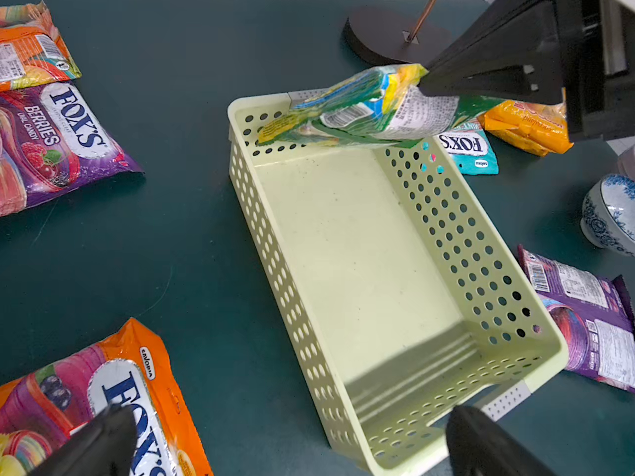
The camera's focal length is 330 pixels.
For the fingertips to be even with the basket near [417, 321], the arm must advance 20.1 cm.
Centering the tool tip on the basket calls for a sideways translation of 12.7 cm to the right.
